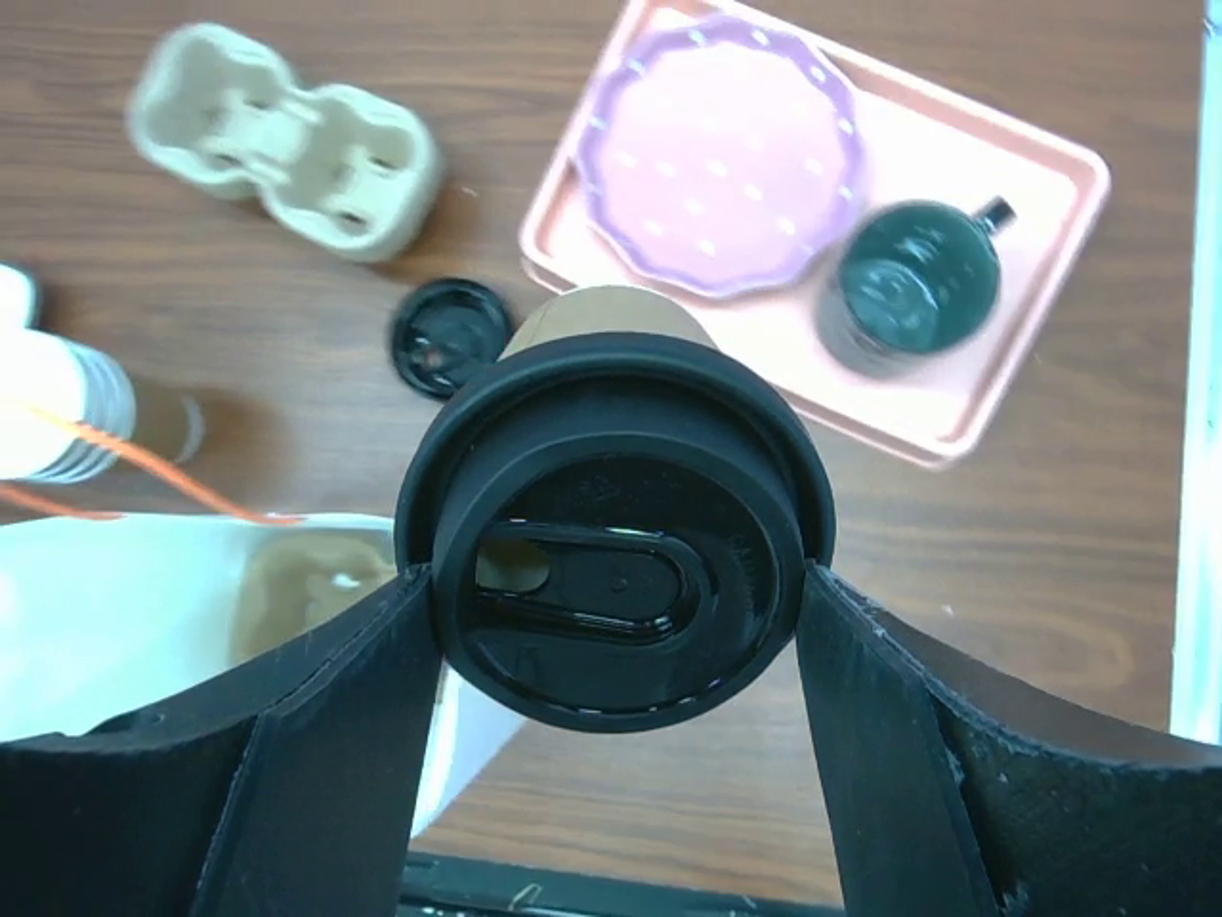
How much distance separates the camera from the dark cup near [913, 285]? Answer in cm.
45.2 cm
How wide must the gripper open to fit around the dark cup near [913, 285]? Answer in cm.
9.7 cm
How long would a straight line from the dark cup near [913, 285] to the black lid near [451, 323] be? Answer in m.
0.317 m
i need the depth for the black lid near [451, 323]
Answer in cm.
55.0 cm
